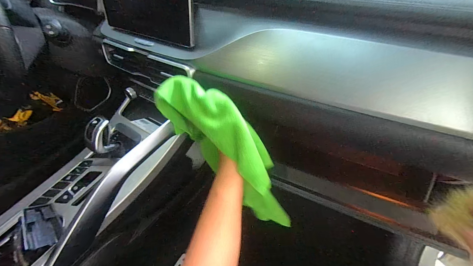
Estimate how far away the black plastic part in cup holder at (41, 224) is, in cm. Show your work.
Edges: (39, 205), (39, 248)
Physical span ≈ 8.0 cm
Span in pixels = 248 − 205 = 43 px
Focal length ≈ 200 px
Distance from the camera = focal length × physical span ÷ span in pixels = 200 × 8.0 ÷ 43 = 37.2 cm
